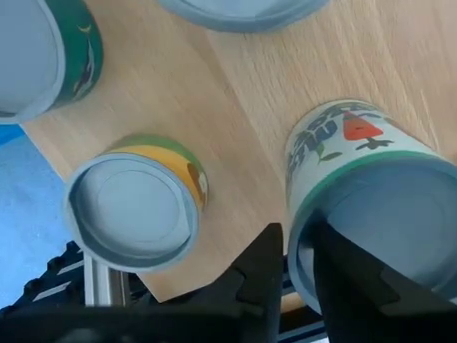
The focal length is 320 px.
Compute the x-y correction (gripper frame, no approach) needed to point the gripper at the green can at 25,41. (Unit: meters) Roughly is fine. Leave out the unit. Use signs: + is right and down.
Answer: (-0.11, -0.06)
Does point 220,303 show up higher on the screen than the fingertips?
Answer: no
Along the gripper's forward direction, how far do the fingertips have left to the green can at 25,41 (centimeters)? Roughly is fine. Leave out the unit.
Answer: 4
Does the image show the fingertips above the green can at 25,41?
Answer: no
